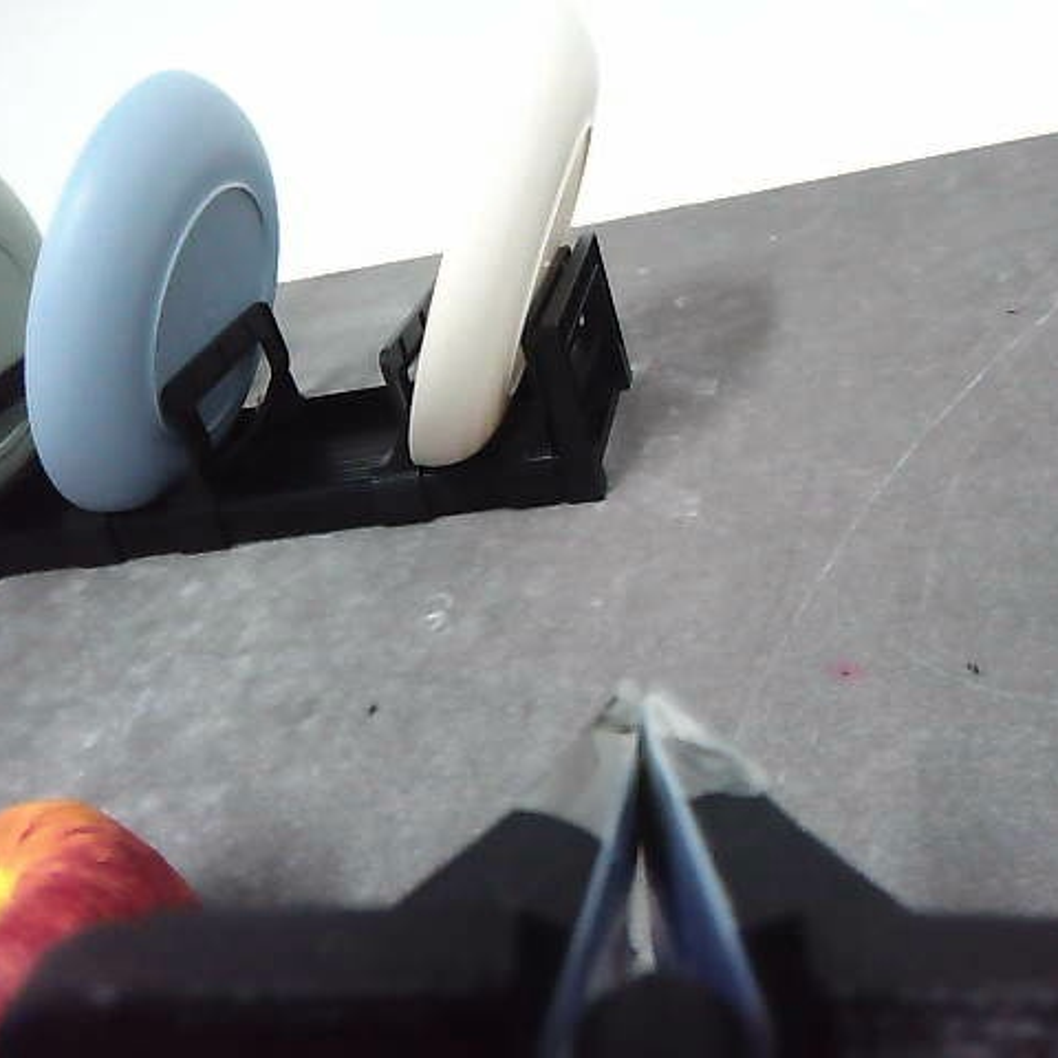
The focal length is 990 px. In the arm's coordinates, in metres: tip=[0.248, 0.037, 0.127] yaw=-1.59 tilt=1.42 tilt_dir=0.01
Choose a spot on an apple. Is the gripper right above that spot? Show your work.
Apple: at (49, 869)
Spot straight below the gripper: below the image
Error right in the image: about -0.141 m
Error up in the image: about 0.046 m
Image right, in the arm's axes = (cos(yaw), sin(yaw)) = (cos(-1.59), sin(-1.59)) = (-0.019, -1.000)
Image up, in the arm's axes = (-sin(yaw), cos(yaw)) = (1.000, -0.019)
Move = error right * image right + error up * image up = -0.141 * (-0.019, -1.000) + 0.046 * (1.000, -0.019) = (0.049, 0.140) m
Goal = tip + move = (0.248, 0.037) + (0.049, 0.140) = (0.297, 0.177) m
Length of the move = sqrt(0.049^2 + 0.140^2) = 0.148 m
Lined up (within 0.02 m)? 0.148 >= 0.02, so no
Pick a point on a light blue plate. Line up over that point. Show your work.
Light blue plate: at (157, 252)
Spot straight below the gripper: below the image
Error right in the image: about -0.187 m
Error up in the image: about 0.284 m
Image right, in the arm's axes = (cos(yaw), sin(yaw)) = (cos(-1.59), sin(-1.59)) = (-0.019, -1.000)
Image up, in the arm's axes = (-sin(yaw), cos(yaw)) = (1.000, -0.019)
Move = error right * image right + error up * image up = -0.187 * (-0.019, -1.000) + 0.284 * (1.000, -0.019) = (0.288, 0.182) m
Goal = tip + move = (0.248, 0.037) + (0.288, 0.182) = (0.536, 0.219) m
Length of the move = sqrt(0.288^2 + 0.182^2) = 0.341 m
Lined up before moving (within 0.02 m)? 0.341 >= 0.02, so no
